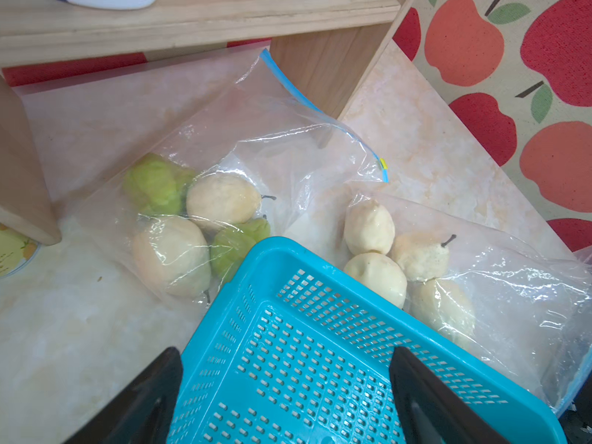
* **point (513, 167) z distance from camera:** 0.594 metres.
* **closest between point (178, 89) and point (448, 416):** Point (448, 416).
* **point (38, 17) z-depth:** 0.123 metres.
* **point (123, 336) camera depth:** 0.259 metres.
